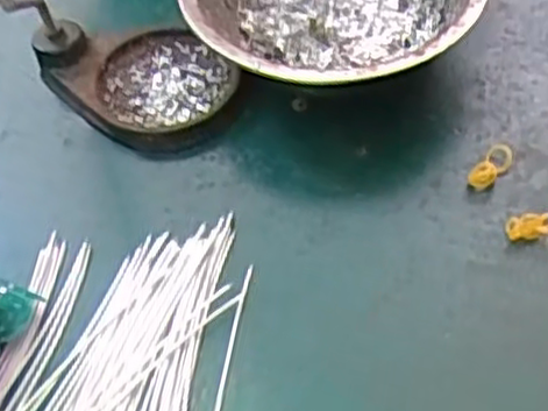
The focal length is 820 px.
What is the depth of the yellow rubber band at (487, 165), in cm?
33.4
